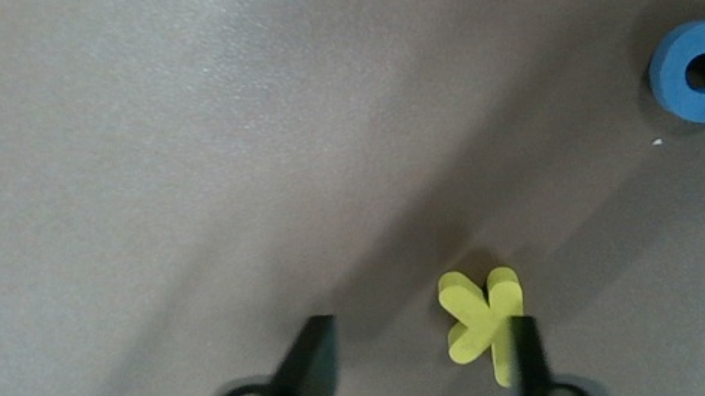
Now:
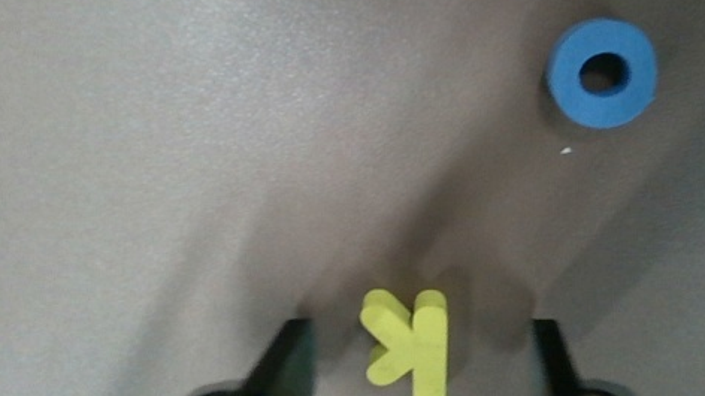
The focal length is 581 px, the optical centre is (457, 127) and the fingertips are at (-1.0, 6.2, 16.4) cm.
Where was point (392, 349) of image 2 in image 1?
[471, 327]
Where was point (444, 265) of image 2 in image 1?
[515, 244]
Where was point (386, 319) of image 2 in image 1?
[463, 298]
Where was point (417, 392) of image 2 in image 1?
[498, 366]
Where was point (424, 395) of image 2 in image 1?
[505, 368]
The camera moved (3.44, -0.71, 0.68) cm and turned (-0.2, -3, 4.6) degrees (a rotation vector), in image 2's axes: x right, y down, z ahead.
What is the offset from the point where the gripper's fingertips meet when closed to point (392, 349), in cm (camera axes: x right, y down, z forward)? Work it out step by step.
Same point in image 1: (471, 327)
Lens distortion: small
With the camera's turn undone = (471, 327) rotated by (0.2, 3, -4.6) degrees = (517, 322)
Disparity in x = 517 - 392 = 125 px
Pixels from centre = 517 - 457 = 60 px
Depth = (focal length * move right - pixels from centre * move ahead) / disparity = (581 * 3.44 - 60 * 0.68) / 125 = (1998.64 - 40.8) / 125 = 1957.84 / 125 = 15.7 cm
Right of the camera = (x - centre x) * depth / focal length = (392 - 457) * 15.7 / 581 = -1.8 cm
Down from the camera = (y - centre y) * depth / focal length = (349 - 127) * 15.7 / 581 = 6.0 cm
Offset = (right, down, depth) - fingertips = (-1.8, 6.0, 15.7) - (-1.0, 6.2, 16.4) = (-0.8, -0.2, -0.7) cm
Between the fingers? yes
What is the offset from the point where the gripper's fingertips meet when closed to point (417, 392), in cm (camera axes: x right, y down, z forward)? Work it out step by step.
Same point in image 1: (498, 366)
Lens distortion: small
With the camera's turn undone = (498, 366) rotated by (0.2, 3, -4.6) degrees = (548, 360)
Disparity in x = 548 - 417 = 131 px
Pixels from centre = 548 - 457 = 91 px
Depth = (focal length * move right - pixels from centre * move ahead) / disparity = (581 * 3.44 - 91 * 0.68) / 131 = (1998.64 - 61.88) / 131 = 1936.76 / 131 = 14.8 cm
Right of the camera = (x - centre x) * depth / focal length = (417 - 457) * 14.8 / 581 = -1.0 cm
Down from the camera = (y - centre y) * depth / focal length = (392 - 127) * 14.8 / 581 = 6.8 cm
Offset = (right, down, depth) - fingertips = (-1.0, 6.8, 14.8) - (-1.0, 6.2, 16.4) = (0.0, 0.6, -1.6) cm
Between the fingers? yes
